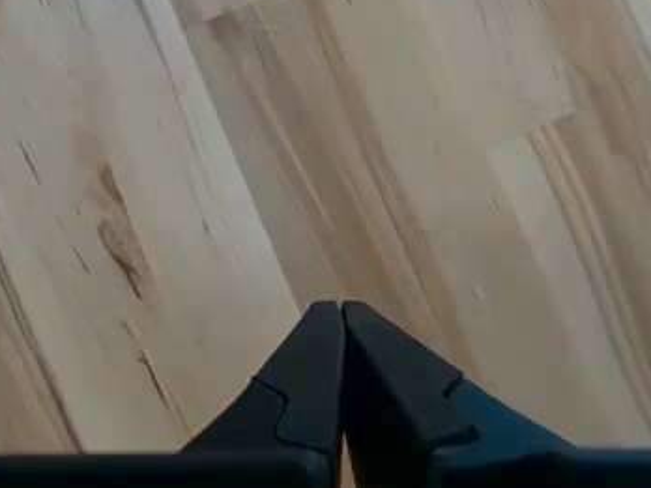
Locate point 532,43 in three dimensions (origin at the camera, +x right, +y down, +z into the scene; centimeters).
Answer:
(8.0, -7.8, 24.0)

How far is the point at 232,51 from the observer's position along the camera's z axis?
0.229 meters

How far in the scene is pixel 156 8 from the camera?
228 millimetres

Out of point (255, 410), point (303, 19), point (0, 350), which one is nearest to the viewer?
point (255, 410)

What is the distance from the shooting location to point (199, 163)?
22.4cm

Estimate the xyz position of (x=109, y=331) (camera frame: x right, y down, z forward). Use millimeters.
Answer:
(-78, 32, 216)

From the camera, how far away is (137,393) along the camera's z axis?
21.5 centimetres

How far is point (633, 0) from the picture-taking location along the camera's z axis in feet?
0.803

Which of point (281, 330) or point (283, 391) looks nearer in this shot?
point (283, 391)

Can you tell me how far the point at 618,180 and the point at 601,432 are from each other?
94mm

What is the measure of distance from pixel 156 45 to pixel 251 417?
196mm

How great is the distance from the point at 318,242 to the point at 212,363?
0.059 meters

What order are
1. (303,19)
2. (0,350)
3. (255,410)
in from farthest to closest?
(303,19) → (0,350) → (255,410)

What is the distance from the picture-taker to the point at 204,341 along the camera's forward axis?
21.8 centimetres

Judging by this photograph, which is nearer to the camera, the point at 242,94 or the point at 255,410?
the point at 255,410

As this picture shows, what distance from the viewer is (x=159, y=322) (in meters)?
0.218

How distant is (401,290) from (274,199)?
58 mm

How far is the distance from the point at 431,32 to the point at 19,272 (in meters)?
0.179

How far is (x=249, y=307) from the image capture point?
8.70 inches

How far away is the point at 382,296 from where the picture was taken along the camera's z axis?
0.740ft

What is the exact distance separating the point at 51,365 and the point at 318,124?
131 mm

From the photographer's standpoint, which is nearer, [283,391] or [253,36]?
[283,391]

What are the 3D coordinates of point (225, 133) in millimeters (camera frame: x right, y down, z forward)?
(-38, -42, 226)
